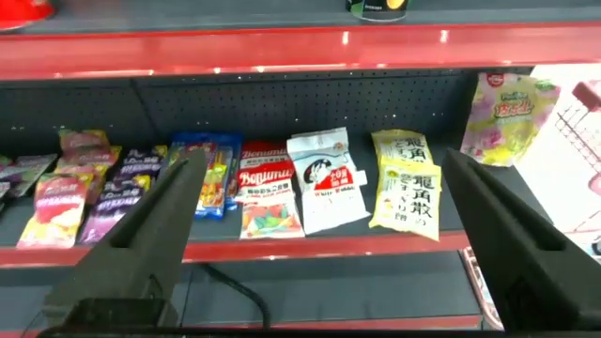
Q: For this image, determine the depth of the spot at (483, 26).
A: 30.1 cm from the camera.
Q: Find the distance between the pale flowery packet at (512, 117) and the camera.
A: That's 67.4 cm.
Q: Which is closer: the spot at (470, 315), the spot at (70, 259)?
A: The spot at (70, 259) is nearer.
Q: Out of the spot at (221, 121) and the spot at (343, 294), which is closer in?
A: The spot at (221, 121) is nearer.
